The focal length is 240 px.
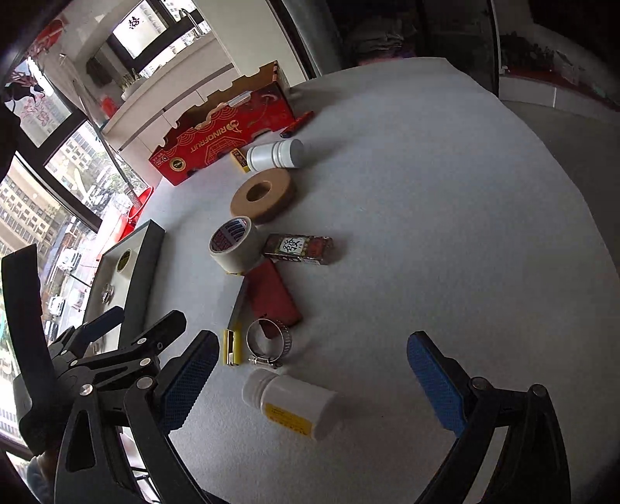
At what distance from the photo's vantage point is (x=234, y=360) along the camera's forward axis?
180 mm

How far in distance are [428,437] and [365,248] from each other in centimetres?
15.5

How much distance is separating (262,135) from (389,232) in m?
0.314

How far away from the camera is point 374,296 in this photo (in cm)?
17.5

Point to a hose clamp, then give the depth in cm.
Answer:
(268, 341), 18.6 cm

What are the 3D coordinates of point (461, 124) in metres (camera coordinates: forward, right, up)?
(0.228, 0.195, 0.184)

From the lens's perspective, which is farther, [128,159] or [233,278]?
[128,159]

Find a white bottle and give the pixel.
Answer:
(291, 403)

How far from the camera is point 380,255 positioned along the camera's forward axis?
7.42 inches

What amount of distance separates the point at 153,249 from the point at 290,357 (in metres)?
0.281

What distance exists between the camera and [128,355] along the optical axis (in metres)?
0.104

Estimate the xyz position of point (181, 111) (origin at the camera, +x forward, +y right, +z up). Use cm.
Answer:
(97.2, -72.9, 84.9)

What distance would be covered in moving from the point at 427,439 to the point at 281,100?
44.9cm

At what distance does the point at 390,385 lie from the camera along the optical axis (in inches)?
5.50

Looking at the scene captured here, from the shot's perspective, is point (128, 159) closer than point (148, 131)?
No

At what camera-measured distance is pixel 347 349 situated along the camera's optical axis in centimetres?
16.3

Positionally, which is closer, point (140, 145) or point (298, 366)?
point (298, 366)

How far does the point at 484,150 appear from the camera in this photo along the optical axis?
199 mm

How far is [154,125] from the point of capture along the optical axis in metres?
1.017
